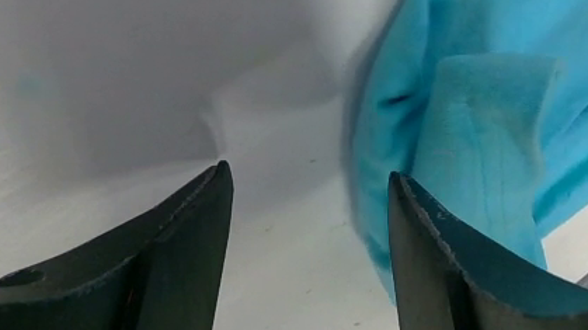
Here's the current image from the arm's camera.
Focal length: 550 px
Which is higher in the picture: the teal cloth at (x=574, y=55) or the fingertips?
In the picture, the teal cloth at (x=574, y=55) appears higher than the fingertips.
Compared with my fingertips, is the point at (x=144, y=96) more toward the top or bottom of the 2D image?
The point at (x=144, y=96) is nearer the top of the 2D image than the fingertips.
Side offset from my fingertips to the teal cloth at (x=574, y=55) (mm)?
Probably 100 mm to the right.
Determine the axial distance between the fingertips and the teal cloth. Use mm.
Roughly 74 mm ahead of the tips.
